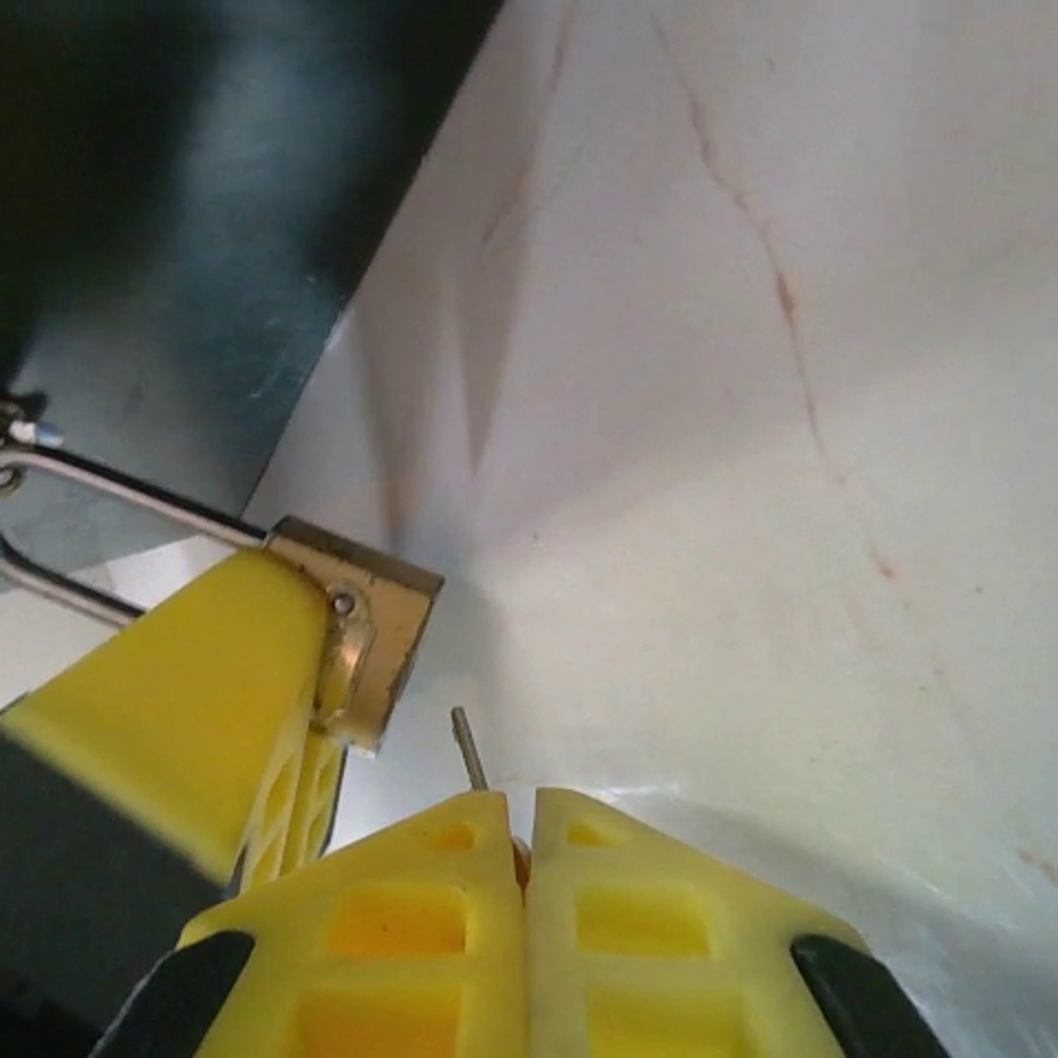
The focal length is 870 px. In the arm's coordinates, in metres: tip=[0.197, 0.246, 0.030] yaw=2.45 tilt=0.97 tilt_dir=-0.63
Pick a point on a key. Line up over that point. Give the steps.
Key: at (466, 748)
Where the gripper would land: (661, 764)
Gap right in the picture: about -0.046 m
Gap up in the picture: about -0.033 m
Picture right, in the arm's axes = (cos(yaw), sin(yaw)) = (cos(2.45), sin(2.45)) = (-0.770, 0.638)
Picture up, in the arm's axes = (-sin(yaw), cos(yaw)) = (-0.638, -0.770)
Move = gap right * picture right + gap up * picture up = -0.046 * (-0.770, 0.638) + (-0.033) * (-0.638, -0.770) = (0.056, -0.004) m
Target = tip + move = (0.197, 0.246) + (0.056, -0.004) = (0.253, 0.242) m
Distance to move = sqrt(0.056^2 + (-0.004)^2) = 0.056 m
Lined up before the move (within 0.02 m)? 0.056 >= 0.02, so no
